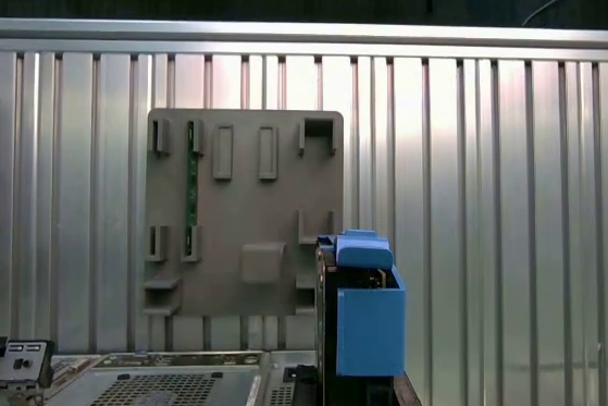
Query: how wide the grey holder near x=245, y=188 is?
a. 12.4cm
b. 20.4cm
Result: b
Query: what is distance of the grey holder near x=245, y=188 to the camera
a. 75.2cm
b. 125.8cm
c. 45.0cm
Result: c
